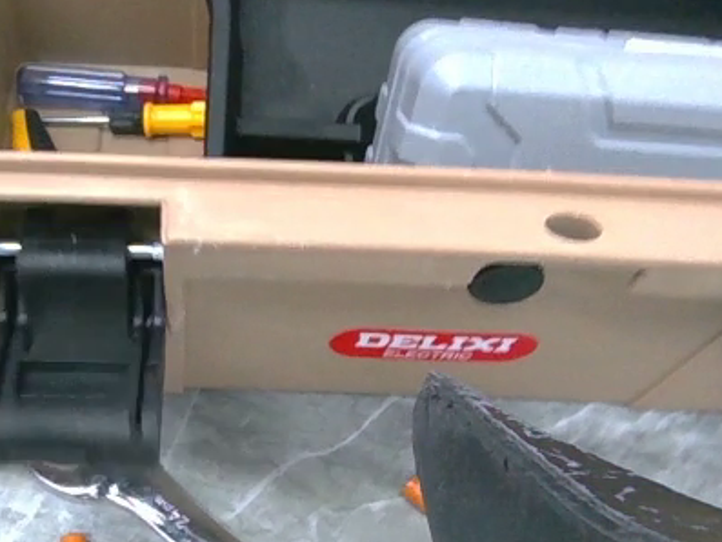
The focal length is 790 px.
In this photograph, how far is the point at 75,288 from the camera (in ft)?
0.666

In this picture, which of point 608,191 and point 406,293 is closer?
point 608,191

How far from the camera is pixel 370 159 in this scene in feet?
1.035

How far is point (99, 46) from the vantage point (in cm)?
41.1

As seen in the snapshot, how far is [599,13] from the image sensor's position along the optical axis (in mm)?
411

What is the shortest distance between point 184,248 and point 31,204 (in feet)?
0.160

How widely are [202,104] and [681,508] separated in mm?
356

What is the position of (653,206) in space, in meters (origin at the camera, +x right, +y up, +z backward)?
(0.074, 0.016, -0.219)

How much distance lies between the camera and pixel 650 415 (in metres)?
0.391

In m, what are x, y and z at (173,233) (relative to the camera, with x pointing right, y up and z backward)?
(-0.046, 0.009, -0.188)

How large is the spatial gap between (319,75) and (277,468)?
18.5 centimetres

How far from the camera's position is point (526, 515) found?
10.2 cm

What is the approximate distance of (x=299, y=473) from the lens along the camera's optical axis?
0.340 metres

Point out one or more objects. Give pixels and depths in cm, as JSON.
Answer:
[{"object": "grey case", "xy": [655, 102], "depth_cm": 28.4}]

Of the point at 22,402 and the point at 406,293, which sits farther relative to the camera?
the point at 406,293

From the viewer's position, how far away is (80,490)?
0.309m

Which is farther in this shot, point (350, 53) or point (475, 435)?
point (350, 53)

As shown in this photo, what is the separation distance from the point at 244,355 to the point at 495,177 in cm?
13.9
